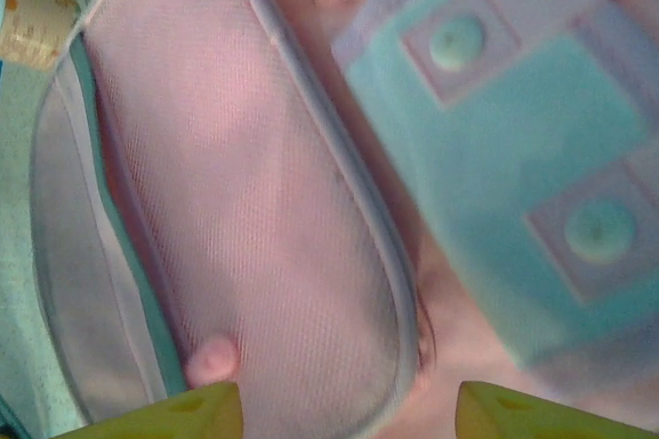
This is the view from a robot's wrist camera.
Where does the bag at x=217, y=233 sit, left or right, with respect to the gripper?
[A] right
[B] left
[B] left
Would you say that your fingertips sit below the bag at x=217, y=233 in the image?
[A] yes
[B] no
[A] yes
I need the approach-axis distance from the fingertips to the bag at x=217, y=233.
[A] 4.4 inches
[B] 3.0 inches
[B] 3.0 inches
